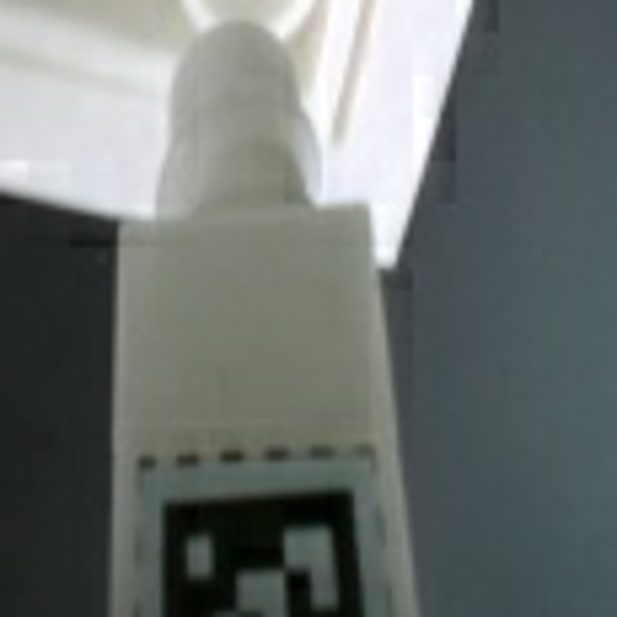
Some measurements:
Range to the spot at column 549, row 195 in centimeters? Format: JSON Answer: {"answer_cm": 24.7}
the camera and the spot at column 335, row 608 less than 14 cm apart? Format: JSON Answer: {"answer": true}
Determine whether the spot at column 174, row 394 is located at a distance greater than 10 cm from the camera. Format: JSON Answer: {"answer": false}
Check: the spot at column 431, row 72 nearer than 30 cm to camera? Format: JSON Answer: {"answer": true}
Which of the two, the spot at column 555, row 544 or the spot at column 109, row 388, is further from the camera? Format: JSON Answer: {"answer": "spot at column 555, row 544"}
Quick one: depth of the spot at column 576, row 431 in centimeters? Format: JSON Answer: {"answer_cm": 28.7}
